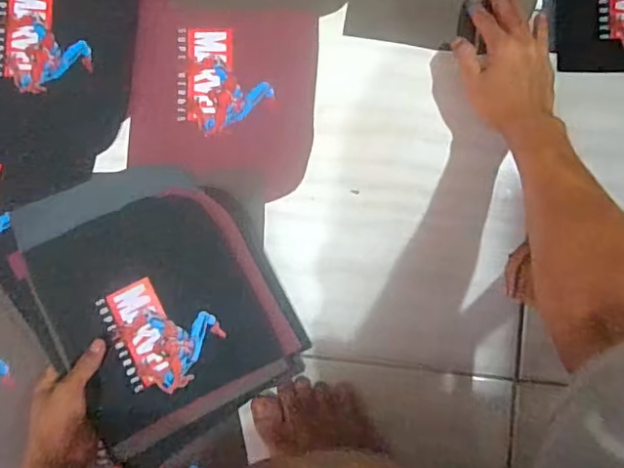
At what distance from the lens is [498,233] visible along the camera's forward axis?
63.7 cm

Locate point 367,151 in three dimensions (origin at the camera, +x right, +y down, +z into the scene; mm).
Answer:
(60, -92, 623)

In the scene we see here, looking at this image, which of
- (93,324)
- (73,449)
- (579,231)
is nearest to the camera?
(579,231)

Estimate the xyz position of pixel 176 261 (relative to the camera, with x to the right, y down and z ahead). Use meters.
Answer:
(-0.149, 0.028, 0.612)

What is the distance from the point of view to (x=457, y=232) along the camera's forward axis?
24.97 inches

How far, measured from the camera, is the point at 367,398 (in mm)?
647

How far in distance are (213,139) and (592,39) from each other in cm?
43.9

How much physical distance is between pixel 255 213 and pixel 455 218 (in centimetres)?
21.7

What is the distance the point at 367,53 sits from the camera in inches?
24.12

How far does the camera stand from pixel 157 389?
611mm

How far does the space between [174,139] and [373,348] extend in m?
0.316

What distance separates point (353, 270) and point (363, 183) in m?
0.096

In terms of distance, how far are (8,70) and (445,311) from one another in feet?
1.808

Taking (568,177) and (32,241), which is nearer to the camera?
(568,177)

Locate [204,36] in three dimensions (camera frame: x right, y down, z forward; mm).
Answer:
(-120, -219, 598)

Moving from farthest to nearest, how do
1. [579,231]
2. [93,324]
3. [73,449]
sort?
1. [93,324]
2. [73,449]
3. [579,231]

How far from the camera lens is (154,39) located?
0.591m

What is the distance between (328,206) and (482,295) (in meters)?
0.192

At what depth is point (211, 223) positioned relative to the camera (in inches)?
24.18

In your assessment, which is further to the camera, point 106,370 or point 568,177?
point 106,370

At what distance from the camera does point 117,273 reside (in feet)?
1.984

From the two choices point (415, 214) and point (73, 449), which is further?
point (415, 214)

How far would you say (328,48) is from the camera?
0.605m
